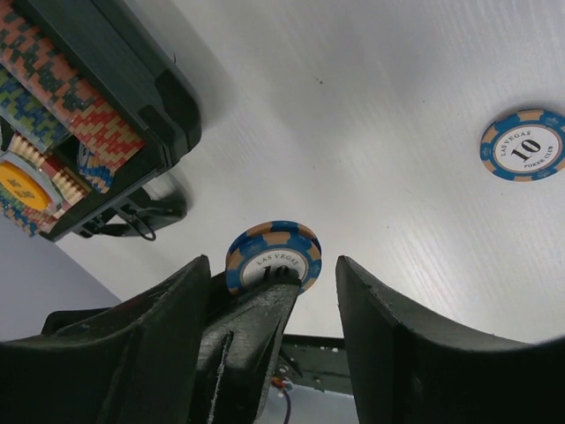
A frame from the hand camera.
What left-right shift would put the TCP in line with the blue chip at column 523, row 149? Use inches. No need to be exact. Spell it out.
Five inches right.
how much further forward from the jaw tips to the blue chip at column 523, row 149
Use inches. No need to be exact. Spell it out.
Two inches.
